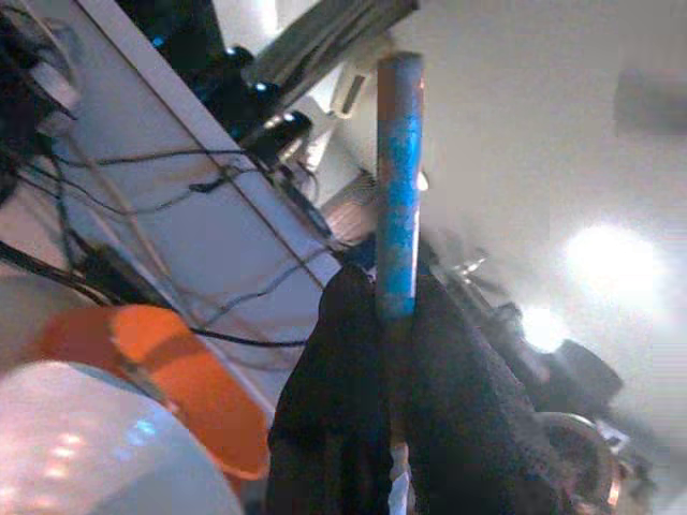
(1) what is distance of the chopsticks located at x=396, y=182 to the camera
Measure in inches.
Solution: about 3.0 inches
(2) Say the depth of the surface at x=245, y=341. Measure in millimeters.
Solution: about 569 millimeters
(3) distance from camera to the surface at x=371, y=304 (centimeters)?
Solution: about 8.1 centimeters
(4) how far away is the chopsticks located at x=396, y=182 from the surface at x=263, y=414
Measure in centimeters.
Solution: about 41.5 centimeters
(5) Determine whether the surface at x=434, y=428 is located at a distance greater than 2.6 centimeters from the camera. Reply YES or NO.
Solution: YES
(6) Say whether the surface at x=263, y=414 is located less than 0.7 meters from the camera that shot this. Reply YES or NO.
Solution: YES
